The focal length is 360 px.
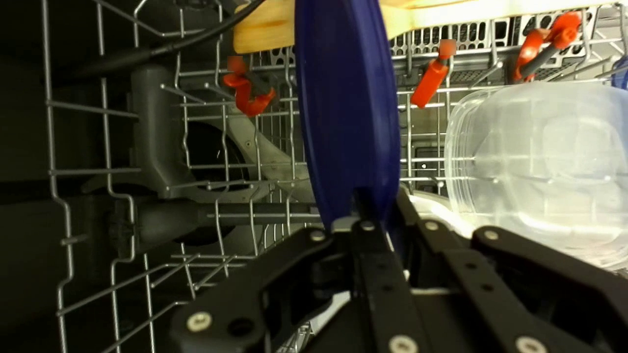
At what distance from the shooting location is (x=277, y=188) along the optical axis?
1.402 feet

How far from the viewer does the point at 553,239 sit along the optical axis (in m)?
0.30

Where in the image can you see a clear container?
[539, 162]

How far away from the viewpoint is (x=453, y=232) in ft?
0.42

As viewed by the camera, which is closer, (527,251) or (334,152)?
(527,251)

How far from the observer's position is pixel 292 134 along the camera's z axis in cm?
41.1

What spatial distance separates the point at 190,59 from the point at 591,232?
0.43 metres

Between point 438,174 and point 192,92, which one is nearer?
point 438,174

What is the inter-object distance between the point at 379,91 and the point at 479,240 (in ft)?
0.21

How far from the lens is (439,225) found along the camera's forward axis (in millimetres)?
128

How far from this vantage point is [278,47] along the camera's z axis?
383 millimetres

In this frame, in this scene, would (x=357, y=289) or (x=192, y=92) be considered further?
(x=192, y=92)

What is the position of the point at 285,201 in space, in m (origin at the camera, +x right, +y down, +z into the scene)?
(-0.034, 0.027, 0.400)

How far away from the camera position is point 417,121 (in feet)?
1.29

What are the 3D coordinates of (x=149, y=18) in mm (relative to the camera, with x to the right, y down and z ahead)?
(-187, -178, 404)

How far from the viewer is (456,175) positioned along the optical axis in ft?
1.10

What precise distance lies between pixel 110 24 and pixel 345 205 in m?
0.33

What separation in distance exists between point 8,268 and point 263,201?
0.63 m
